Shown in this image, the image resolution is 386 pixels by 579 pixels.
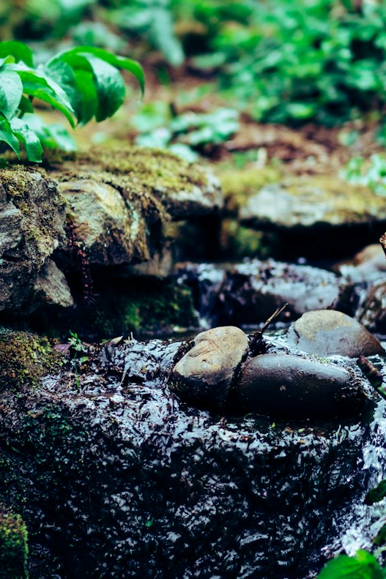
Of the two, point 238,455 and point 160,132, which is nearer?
point 238,455

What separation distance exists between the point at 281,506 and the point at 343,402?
0.37 meters

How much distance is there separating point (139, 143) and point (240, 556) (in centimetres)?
257

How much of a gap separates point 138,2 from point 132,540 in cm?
412

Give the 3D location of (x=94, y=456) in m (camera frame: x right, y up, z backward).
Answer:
(-0.29, -0.49, -2.44)

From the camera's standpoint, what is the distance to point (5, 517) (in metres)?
2.37

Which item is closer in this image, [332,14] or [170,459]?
[170,459]

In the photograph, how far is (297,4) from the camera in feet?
16.4

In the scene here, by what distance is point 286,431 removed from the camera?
2.46 metres

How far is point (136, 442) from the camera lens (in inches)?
95.8

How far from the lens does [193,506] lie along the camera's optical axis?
7.95ft

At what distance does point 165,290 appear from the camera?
11.2ft

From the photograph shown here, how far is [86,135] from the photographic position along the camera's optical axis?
184 inches

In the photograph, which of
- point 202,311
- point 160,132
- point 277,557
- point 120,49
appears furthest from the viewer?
point 120,49

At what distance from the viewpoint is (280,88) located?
15.9ft

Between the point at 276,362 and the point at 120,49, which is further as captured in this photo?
the point at 120,49

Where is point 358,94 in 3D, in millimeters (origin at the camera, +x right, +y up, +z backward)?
(955, 1124, -4665)

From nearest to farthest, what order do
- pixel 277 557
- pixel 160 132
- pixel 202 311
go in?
pixel 277 557 → pixel 202 311 → pixel 160 132

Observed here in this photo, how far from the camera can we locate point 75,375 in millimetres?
2694

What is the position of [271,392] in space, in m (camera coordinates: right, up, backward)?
(0.24, -0.31, -2.52)

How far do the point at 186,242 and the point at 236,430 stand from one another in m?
1.56

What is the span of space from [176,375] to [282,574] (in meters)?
0.65

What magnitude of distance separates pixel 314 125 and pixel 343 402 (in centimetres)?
254
